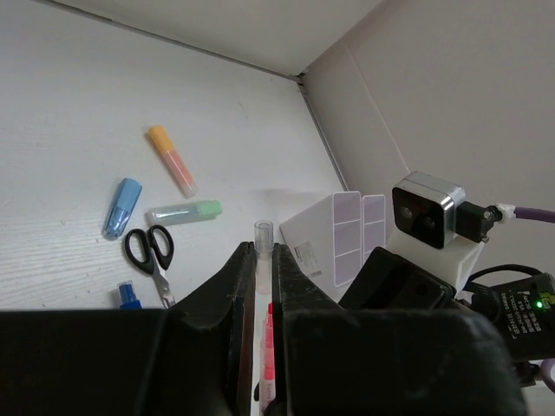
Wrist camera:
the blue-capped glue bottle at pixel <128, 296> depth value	38 centimetres
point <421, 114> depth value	80 centimetres
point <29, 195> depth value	37 centimetres
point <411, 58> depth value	79 centimetres
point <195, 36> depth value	67 centimetres
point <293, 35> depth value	77 centimetres
